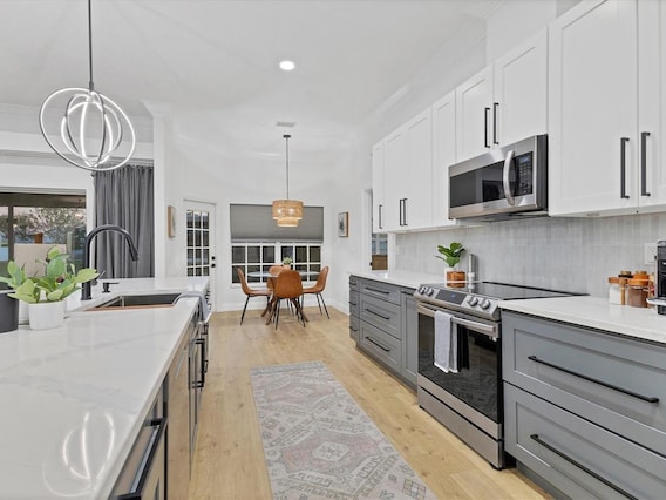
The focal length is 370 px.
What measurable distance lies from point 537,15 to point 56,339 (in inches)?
122

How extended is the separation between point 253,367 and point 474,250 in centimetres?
233

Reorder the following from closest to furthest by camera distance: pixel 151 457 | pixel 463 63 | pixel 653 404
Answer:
pixel 151 457, pixel 653 404, pixel 463 63

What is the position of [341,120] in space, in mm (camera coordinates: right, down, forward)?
(116, -1808, 5140)

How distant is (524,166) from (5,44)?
13.8 ft

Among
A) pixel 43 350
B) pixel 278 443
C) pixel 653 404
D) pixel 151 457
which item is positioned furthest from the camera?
pixel 278 443

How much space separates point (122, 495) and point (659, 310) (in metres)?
1.96

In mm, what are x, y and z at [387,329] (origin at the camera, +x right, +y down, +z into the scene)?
(485, 710, 3327)

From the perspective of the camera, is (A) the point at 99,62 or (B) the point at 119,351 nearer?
(B) the point at 119,351

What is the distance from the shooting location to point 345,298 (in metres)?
6.39

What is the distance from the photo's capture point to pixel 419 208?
3386mm

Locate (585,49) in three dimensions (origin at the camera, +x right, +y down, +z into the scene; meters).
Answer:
(1.23, -0.98, 1.84)

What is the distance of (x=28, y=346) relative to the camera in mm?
1094

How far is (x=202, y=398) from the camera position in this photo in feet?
9.34

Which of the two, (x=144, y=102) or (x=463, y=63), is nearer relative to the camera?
(x=463, y=63)

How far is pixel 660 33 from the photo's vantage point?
5.04 feet

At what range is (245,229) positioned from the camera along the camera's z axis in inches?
263

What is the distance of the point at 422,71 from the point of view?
376 cm

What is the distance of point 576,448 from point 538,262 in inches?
49.0

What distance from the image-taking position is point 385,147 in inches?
159

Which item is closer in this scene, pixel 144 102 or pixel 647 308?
pixel 647 308

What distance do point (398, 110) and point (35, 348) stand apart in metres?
4.30

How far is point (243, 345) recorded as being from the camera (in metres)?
4.36
